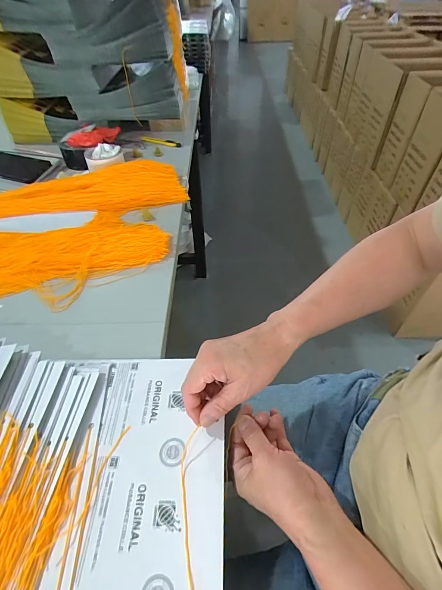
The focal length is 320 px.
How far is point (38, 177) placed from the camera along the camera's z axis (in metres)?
0.71

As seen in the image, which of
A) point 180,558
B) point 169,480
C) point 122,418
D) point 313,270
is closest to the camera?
point 180,558

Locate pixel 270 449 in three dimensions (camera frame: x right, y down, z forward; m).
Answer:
(0.050, 0.155, 0.319)

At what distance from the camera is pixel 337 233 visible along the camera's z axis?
1.69 meters

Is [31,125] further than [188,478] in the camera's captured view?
Yes

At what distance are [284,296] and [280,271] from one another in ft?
0.44

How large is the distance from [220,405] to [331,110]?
2164mm

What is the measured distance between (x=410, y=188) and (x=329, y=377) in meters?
1.04

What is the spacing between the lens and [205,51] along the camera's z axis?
4.115ft

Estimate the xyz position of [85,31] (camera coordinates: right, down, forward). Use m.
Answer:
(-0.308, -0.598, 0.723)

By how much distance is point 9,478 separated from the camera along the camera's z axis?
29.9cm

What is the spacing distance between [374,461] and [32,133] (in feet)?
3.44

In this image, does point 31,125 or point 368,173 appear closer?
point 31,125

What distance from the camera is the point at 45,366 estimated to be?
38.3 cm

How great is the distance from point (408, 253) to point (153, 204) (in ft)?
1.55

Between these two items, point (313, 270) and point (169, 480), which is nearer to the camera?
point (169, 480)

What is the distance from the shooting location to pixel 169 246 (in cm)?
55.2

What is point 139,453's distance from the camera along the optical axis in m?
0.33

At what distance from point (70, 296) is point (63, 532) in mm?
307

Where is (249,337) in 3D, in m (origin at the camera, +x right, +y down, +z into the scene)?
(0.029, 0.043, 0.325)

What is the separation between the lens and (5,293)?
1.630 feet

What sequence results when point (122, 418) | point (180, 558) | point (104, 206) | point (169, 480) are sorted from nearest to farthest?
point (180, 558) < point (169, 480) < point (122, 418) < point (104, 206)

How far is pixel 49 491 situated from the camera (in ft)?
0.99
